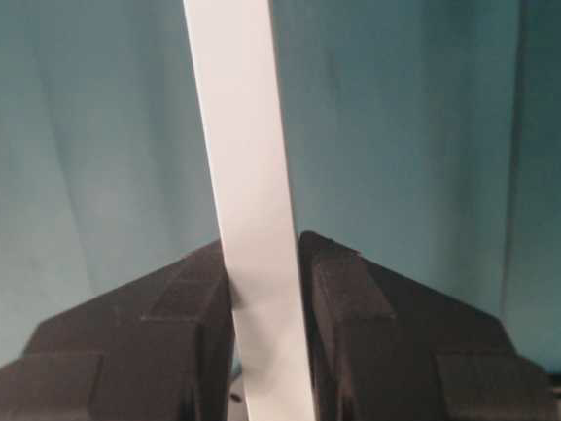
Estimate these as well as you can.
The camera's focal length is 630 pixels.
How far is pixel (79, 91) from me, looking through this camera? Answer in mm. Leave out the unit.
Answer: 453
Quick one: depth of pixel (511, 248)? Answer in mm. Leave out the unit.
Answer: 486
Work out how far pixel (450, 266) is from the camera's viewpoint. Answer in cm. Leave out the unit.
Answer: 49.5
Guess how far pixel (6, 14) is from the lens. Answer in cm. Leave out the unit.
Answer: 43.2
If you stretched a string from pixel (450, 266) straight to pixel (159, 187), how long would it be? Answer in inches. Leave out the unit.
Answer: 9.2
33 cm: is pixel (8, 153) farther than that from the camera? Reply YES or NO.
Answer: YES.
